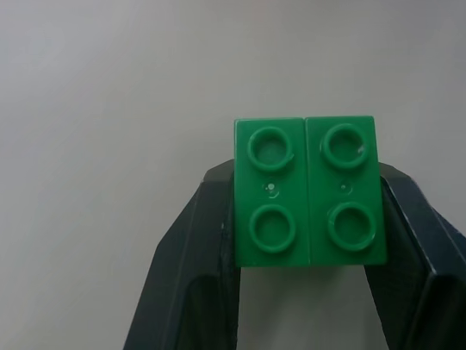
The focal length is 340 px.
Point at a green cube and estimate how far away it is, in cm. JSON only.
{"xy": [270, 184], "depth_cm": 7.6}
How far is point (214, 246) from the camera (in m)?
0.06
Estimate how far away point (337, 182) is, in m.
0.07
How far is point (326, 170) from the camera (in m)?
0.08
